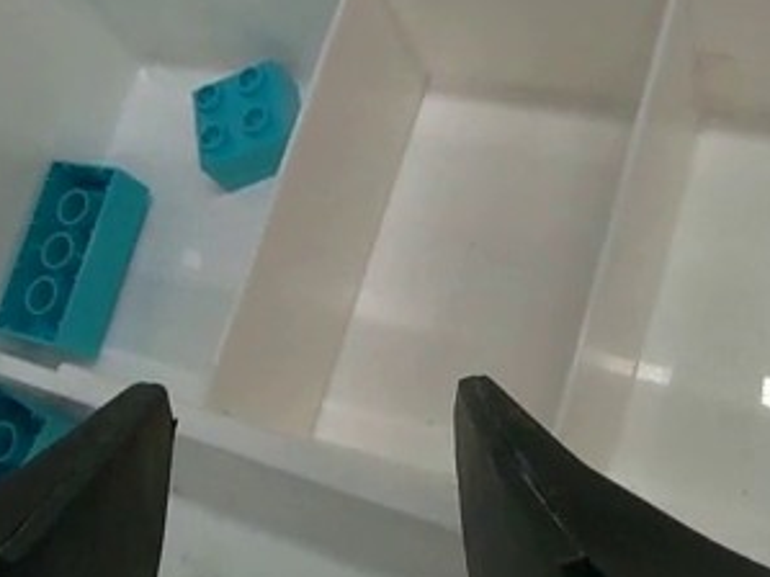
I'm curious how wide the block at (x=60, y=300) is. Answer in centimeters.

3.9 cm

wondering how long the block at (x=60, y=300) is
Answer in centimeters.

6.3 cm

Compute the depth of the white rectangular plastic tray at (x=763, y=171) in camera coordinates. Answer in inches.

10.7 in

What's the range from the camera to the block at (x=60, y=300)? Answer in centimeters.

33.6 cm

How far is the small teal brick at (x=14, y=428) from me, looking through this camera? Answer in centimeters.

32.8 cm

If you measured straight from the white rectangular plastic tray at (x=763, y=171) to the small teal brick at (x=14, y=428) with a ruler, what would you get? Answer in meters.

0.239 m

